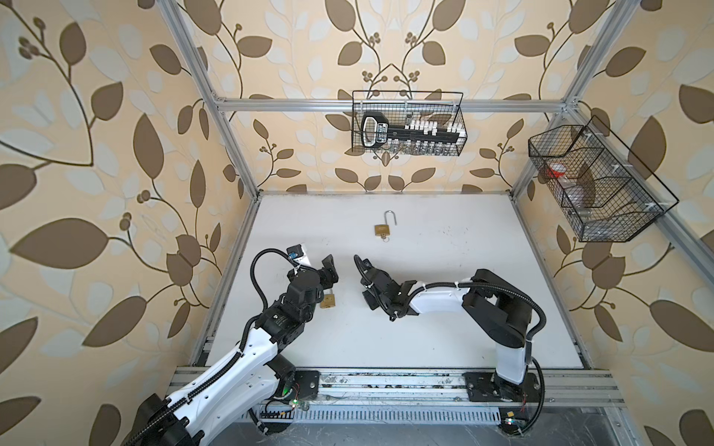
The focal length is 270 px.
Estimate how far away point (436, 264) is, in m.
0.990
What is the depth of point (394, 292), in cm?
73.1
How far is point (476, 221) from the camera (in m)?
1.124
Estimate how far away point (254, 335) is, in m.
0.539
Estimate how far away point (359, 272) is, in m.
0.703
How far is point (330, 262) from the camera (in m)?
0.717
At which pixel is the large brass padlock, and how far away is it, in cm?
(380, 229), 108.4 cm
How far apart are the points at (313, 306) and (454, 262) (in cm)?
57.5
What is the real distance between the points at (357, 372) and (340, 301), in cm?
21.7
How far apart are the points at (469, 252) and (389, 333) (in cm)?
43.2
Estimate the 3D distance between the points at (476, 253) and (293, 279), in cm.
72.5
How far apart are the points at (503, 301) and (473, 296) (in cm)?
7.5
